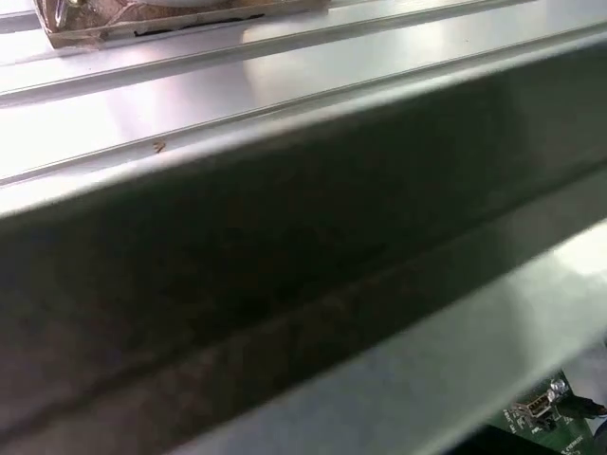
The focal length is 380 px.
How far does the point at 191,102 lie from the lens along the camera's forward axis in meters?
0.20

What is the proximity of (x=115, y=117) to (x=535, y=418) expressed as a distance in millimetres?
261

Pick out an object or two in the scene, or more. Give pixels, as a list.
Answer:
- case wall (285, 285)

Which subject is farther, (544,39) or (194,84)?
(544,39)

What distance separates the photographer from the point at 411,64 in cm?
24.2

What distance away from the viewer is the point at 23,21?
0.18 meters

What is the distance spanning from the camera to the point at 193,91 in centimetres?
20.1

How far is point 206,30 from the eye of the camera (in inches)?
8.25

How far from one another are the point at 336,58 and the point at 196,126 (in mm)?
97

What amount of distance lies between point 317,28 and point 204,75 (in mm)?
78

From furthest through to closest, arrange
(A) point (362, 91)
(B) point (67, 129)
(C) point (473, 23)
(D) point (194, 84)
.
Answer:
1. (C) point (473, 23)
2. (A) point (362, 91)
3. (D) point (194, 84)
4. (B) point (67, 129)

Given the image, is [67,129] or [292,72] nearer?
[67,129]

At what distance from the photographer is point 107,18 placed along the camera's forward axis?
0.19 metres

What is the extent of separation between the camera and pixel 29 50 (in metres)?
0.18

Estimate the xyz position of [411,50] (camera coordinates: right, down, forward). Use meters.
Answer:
(0.072, -0.119, 0.245)

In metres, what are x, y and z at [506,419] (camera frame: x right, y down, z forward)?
(0.105, 0.096, 0.189)

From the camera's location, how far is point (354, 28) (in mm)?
236
